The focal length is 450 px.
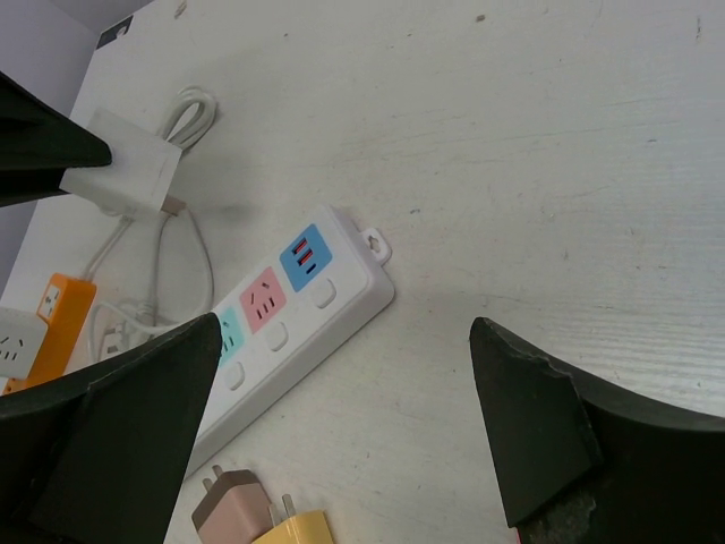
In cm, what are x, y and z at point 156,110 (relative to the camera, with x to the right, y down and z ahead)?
(-25.3, -20.7, 54.1)

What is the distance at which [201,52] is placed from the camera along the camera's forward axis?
1.699ft

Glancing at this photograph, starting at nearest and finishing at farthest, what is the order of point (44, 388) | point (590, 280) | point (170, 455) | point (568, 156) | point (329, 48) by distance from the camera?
1. point (44, 388)
2. point (170, 455)
3. point (590, 280)
4. point (568, 156)
5. point (329, 48)

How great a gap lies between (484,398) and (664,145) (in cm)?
16.5

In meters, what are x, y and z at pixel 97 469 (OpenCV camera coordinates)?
(-0.050, 0.036, 0.083)

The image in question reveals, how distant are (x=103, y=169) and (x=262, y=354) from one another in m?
0.150

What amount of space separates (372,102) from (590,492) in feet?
1.014

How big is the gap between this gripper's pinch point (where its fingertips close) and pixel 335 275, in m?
0.114

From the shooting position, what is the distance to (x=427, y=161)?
28.7 cm

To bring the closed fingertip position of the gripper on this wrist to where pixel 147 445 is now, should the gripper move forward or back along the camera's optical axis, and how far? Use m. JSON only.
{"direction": "back", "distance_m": 0.048}

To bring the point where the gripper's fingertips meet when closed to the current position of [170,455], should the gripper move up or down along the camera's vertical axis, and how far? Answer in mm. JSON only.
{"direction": "down", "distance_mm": 29}

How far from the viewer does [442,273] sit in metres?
0.257

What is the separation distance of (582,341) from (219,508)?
0.744ft

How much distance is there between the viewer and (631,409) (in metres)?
0.075

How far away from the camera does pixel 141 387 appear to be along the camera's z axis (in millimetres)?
98

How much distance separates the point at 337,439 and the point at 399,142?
0.198 metres

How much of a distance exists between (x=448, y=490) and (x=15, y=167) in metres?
0.280

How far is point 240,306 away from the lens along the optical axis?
30.2cm

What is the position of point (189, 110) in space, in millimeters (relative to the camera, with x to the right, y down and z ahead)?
(-177, -172, 451)

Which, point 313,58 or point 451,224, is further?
point 313,58

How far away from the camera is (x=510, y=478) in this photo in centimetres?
11.2

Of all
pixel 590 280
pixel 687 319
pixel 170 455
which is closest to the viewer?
pixel 170 455

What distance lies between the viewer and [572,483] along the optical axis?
7.9cm

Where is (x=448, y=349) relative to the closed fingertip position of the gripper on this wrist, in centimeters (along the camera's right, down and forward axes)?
(5.3, 2.2, 9.3)

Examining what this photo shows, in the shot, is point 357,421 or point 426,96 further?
point 426,96

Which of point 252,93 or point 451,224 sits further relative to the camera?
point 252,93

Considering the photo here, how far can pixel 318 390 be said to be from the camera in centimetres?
28.3
